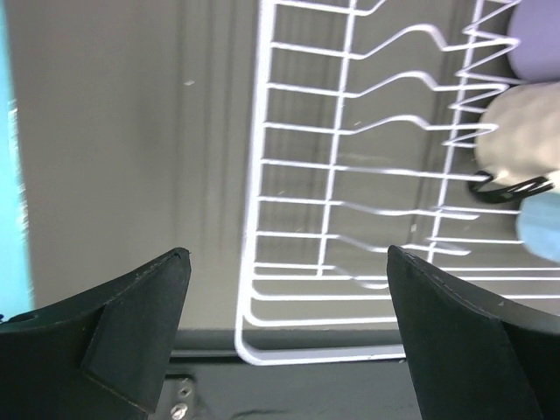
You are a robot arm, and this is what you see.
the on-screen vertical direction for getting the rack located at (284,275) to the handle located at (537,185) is up
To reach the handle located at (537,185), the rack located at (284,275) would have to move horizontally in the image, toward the right.
